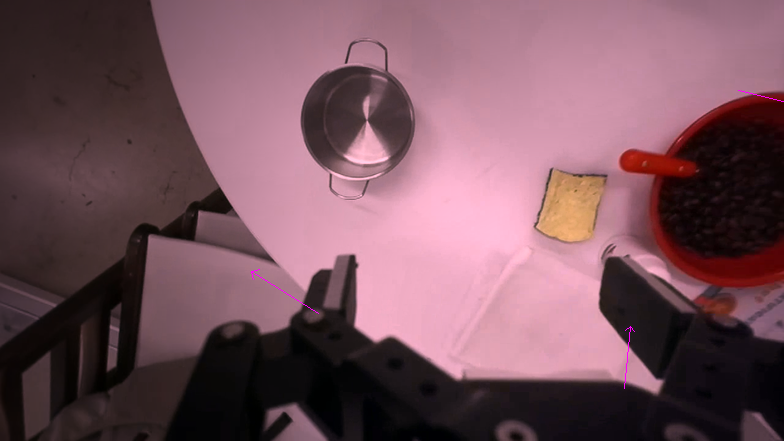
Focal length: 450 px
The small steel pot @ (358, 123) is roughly 105 millimetres across.
